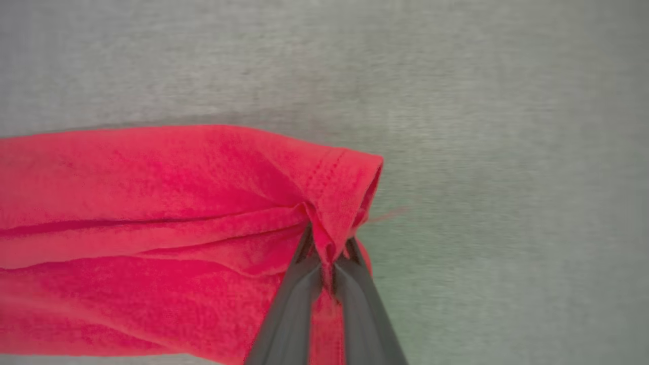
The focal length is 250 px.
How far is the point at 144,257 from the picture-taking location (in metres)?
0.133

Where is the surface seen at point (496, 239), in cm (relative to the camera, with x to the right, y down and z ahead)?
(10.2, 3.5, 14.5)

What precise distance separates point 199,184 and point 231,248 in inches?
1.49

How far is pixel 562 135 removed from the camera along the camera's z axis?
15.0 cm

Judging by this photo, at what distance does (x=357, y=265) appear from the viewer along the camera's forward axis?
7.7 centimetres

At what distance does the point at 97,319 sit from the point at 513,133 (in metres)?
0.263

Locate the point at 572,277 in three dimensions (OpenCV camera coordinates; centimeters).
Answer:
(15.4, 6.0, 14.7)

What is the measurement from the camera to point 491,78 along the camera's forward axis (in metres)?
0.149

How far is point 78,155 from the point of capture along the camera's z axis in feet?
0.430

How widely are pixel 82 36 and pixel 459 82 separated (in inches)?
9.19

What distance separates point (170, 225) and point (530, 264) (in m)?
0.210

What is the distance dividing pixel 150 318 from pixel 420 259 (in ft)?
0.504

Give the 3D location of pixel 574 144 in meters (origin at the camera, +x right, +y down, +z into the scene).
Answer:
(0.158, -0.023, 0.150)

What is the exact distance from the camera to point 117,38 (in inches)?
5.69

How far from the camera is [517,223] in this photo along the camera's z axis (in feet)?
0.480

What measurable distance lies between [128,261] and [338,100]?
150 millimetres

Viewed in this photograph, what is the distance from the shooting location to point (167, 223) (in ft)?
0.437

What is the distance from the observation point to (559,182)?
0.148m
